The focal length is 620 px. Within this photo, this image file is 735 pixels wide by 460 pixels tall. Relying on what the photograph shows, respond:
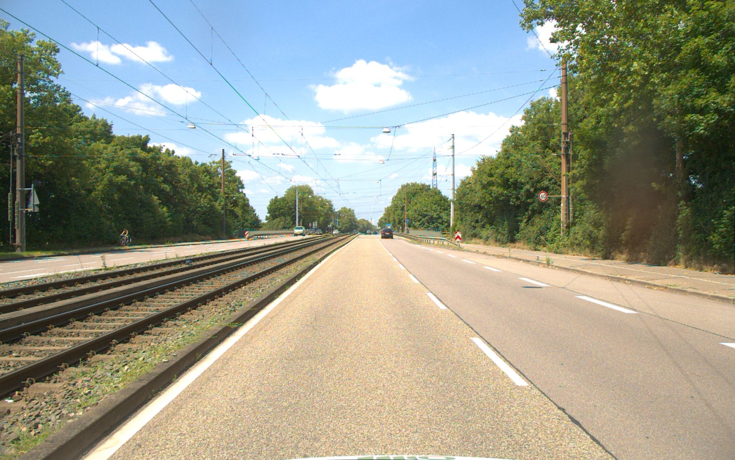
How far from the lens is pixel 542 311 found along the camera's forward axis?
39.2 ft

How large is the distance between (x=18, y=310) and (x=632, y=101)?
20491 mm

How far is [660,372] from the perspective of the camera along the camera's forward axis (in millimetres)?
6875

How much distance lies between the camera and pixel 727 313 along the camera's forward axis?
1224 centimetres

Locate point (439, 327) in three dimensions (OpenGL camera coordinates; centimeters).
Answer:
(103, -151, -973)

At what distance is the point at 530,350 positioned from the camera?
7.88 metres

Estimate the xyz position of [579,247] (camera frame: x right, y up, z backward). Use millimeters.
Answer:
(11517, -1149, -34633)

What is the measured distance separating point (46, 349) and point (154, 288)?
297 inches

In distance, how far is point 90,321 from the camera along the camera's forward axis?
10493 millimetres

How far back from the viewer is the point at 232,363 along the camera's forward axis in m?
6.98

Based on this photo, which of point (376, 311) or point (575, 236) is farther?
point (575, 236)

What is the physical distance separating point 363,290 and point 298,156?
23.3 meters

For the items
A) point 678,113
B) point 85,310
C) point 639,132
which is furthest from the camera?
point 639,132

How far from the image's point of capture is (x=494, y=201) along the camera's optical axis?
53.3m

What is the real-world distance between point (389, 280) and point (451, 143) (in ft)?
189

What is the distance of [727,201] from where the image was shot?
69.3 ft

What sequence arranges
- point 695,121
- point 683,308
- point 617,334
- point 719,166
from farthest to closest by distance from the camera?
1. point 719,166
2. point 695,121
3. point 683,308
4. point 617,334

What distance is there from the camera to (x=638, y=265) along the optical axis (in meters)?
24.9

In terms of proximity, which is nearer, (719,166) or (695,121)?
(695,121)

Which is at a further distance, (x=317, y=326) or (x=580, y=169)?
(x=580, y=169)

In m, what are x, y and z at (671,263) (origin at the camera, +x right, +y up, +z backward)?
(11.80, -1.40, -24.46)

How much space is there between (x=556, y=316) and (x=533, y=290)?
4.87 metres

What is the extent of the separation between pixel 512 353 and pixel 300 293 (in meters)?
7.59
